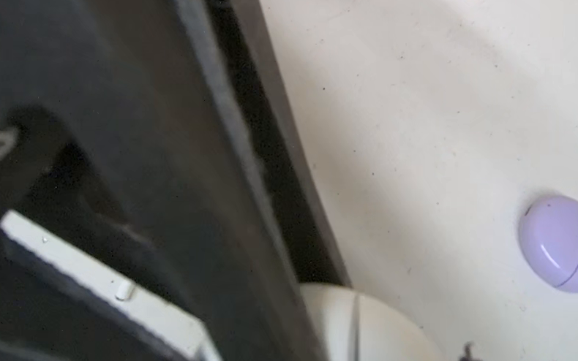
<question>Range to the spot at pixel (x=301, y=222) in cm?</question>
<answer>9.3</answer>
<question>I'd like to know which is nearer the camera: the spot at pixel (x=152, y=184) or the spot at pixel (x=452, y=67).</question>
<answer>spot at pixel (x=152, y=184)</answer>
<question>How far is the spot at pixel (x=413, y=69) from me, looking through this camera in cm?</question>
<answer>31.2</answer>
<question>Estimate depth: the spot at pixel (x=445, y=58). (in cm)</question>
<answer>32.0</answer>
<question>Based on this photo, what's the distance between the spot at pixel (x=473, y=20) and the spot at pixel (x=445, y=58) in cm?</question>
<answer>4.5</answer>
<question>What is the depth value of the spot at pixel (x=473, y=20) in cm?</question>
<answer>33.8</answer>
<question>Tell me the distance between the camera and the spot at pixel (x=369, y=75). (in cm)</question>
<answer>30.5</answer>
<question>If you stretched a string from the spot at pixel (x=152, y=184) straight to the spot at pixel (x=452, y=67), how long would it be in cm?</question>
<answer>29.9</answer>
